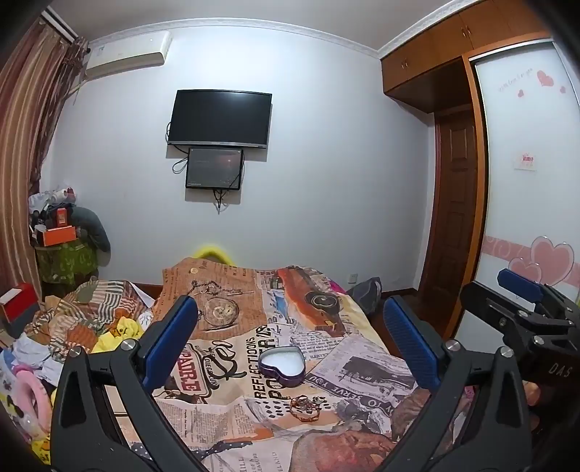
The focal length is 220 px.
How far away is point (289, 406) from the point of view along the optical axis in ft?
0.998

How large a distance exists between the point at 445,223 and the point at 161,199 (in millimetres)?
2499

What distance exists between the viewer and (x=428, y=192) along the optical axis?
6.604ft

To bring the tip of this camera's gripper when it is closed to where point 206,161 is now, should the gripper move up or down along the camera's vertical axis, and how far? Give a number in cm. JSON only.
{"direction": "up", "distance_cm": 53.6}

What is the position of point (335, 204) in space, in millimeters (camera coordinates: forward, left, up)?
(1780, -366, 244)

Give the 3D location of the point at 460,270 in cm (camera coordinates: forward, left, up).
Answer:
(157.9, -155.1, -32.9)

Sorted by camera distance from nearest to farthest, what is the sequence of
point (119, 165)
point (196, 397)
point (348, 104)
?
point (196, 397), point (119, 165), point (348, 104)

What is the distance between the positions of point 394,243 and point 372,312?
30.36 inches

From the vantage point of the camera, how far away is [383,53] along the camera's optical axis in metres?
1.529

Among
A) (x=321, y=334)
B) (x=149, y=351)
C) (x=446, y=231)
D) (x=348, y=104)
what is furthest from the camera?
(x=446, y=231)

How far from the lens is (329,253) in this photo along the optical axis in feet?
6.086

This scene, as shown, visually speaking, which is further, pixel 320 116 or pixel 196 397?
pixel 320 116

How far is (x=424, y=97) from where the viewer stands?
153.9 centimetres

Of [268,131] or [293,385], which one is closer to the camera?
[293,385]

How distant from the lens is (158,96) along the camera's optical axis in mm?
1266

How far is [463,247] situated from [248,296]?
73.95 inches

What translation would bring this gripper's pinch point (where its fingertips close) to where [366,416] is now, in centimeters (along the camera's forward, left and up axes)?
(12.6, -12.4, -26.3)

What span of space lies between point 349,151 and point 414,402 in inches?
70.20

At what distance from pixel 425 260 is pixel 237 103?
2.281 m

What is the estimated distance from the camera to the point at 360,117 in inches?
66.81

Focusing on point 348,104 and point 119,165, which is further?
point 348,104

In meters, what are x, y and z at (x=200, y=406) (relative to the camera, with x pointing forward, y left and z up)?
(0.281, 0.158, -0.302)

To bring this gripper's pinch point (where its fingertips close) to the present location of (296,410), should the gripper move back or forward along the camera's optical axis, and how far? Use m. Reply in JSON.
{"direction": "forward", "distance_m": 0.165}

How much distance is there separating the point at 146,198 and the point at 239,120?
2.947ft

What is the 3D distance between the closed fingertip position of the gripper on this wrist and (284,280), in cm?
91.3

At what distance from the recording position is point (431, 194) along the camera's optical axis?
6.474ft

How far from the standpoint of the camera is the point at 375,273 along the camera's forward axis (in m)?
2.028
